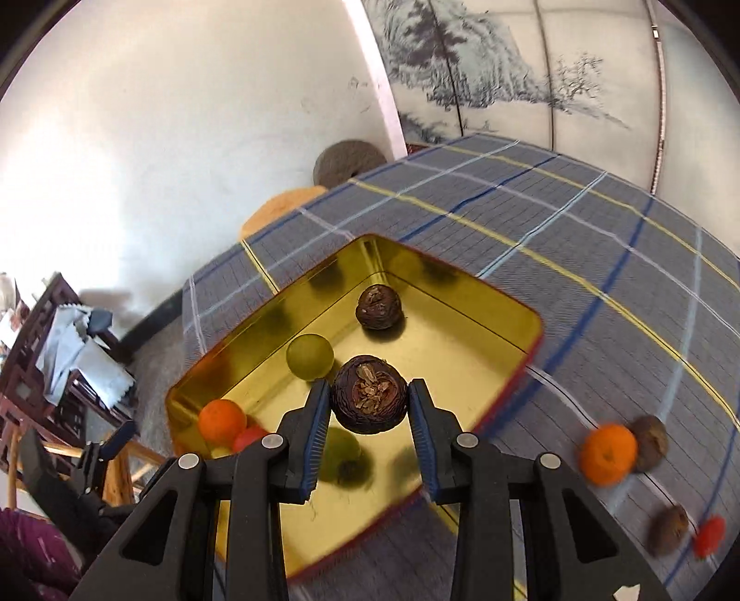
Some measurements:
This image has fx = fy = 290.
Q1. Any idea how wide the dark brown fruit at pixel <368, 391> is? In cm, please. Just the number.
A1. 2.9

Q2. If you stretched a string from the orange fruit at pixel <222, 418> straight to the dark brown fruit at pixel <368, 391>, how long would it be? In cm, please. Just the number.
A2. 14.3

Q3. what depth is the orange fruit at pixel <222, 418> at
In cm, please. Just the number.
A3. 18.1

